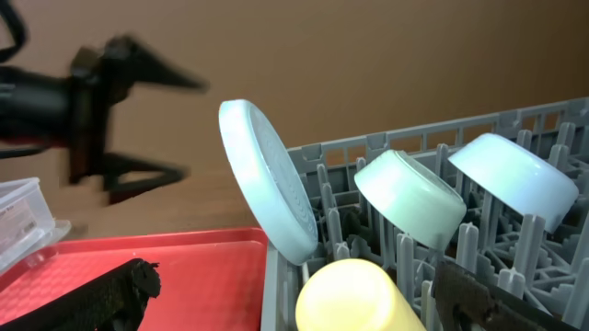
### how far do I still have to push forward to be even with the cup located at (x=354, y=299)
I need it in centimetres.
Roughly 3.8 centimetres.

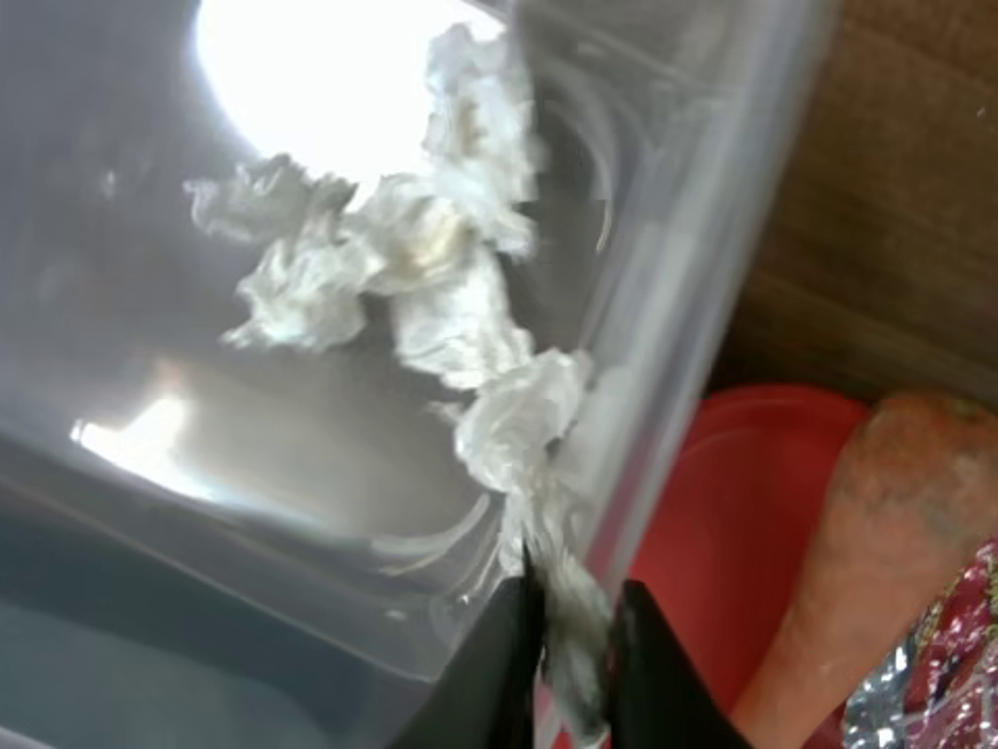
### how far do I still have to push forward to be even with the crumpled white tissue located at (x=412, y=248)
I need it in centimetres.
Roughly 11.7 centimetres.

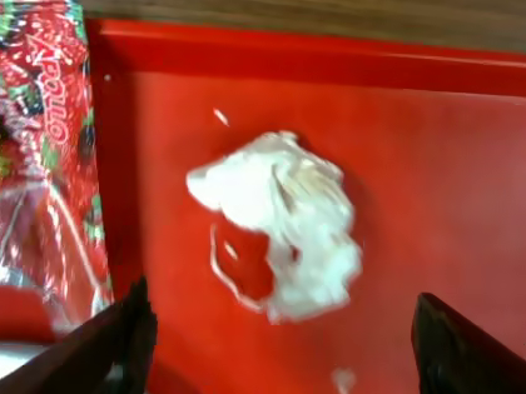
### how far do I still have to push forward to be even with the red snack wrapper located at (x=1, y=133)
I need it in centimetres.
Roughly 5.3 centimetres.

